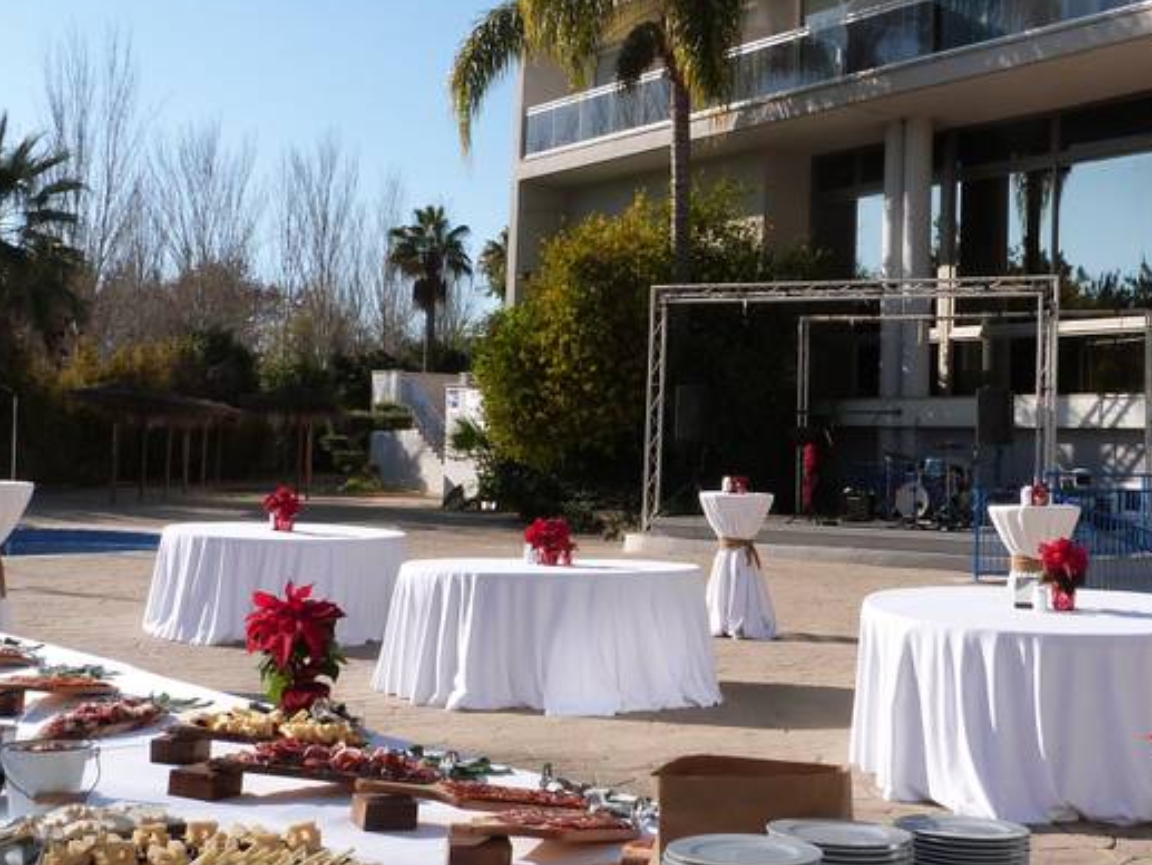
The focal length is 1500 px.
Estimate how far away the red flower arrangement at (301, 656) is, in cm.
396.9
